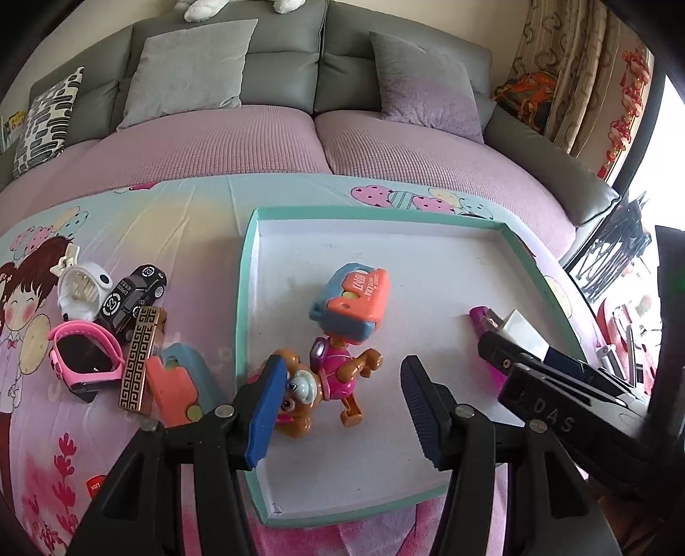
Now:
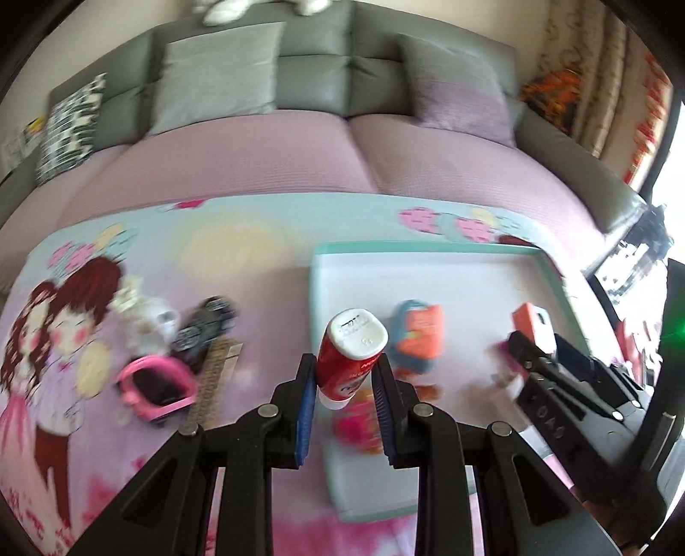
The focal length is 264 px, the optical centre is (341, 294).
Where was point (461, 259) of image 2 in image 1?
[416, 231]
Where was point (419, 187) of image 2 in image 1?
[377, 172]
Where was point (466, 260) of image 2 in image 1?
[422, 231]
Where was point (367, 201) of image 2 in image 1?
[318, 179]
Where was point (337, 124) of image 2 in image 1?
[300, 117]
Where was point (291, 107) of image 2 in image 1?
[258, 102]
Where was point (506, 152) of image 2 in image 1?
[474, 147]
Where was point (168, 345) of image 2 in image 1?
[95, 311]
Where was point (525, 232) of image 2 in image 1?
[489, 212]
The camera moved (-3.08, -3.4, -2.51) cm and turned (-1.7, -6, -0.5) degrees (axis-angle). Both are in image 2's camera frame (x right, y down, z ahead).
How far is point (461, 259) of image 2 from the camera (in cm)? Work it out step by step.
Same point in image 1: (416, 231)
Lens distortion: too large to triangulate
Depth by eye ≈ 27.6 cm
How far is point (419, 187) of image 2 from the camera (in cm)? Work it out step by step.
Same point in image 1: (377, 172)
Lens distortion: too large to triangulate
Depth by eye ≈ 42.9 cm
